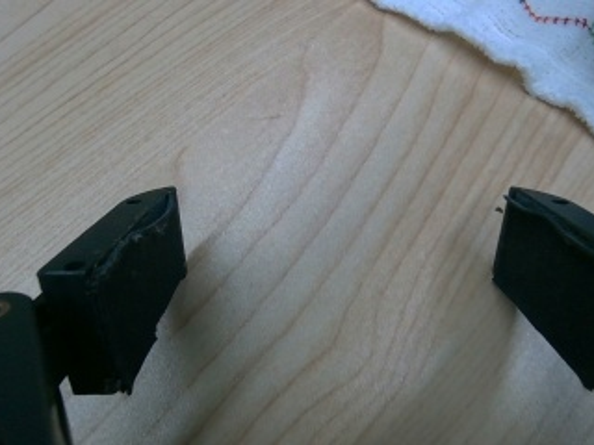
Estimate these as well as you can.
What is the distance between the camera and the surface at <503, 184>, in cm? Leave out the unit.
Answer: 10.9
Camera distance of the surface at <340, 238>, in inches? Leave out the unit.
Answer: 4.1
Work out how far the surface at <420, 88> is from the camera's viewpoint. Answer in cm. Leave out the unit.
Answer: 12.3
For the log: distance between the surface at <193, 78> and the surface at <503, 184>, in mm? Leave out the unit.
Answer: 98
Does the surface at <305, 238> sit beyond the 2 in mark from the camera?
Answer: Yes.
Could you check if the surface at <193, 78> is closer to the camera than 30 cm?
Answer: Yes.
